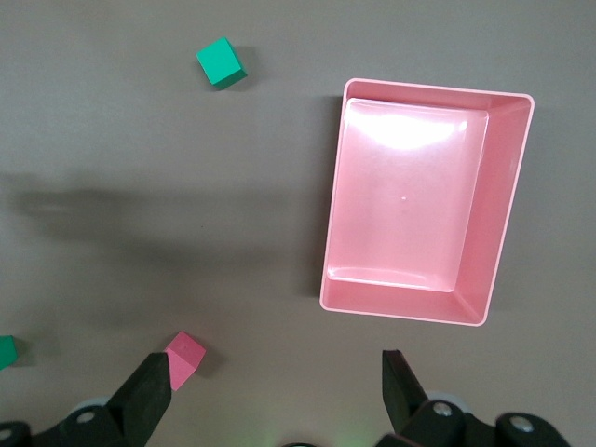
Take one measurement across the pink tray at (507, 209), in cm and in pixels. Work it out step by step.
Real size ≈ 32.9 cm
Edges: (413, 318), (439, 87)
Size in the image = √((439 − 413)² + (318 − 87)²) = 232 px
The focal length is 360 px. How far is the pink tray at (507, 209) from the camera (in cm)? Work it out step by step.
Distance from the camera = focal length × real size / size in the image = 360 × 32.9 / 232 = 51.1 cm
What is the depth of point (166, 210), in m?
0.613
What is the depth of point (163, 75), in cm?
56.3
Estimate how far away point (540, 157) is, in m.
0.557
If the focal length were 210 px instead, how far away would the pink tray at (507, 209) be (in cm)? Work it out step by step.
Distance from the camera = focal length × real size / size in the image = 210 × 32.9 / 232 = 29.8 cm
